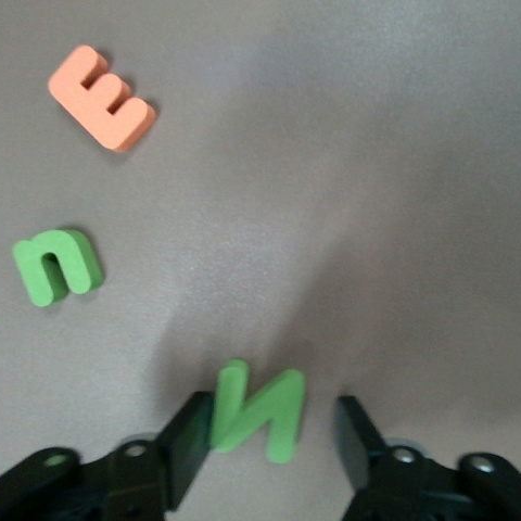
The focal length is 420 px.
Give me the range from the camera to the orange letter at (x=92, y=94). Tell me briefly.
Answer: Roughly 13.7 cm.
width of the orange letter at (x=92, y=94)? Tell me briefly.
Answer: I'd say 1.9 cm.
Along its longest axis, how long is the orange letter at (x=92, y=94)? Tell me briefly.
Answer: 3.3 cm, roughly.
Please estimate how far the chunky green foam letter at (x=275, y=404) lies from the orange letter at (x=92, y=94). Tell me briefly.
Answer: My estimate is 12.0 cm.
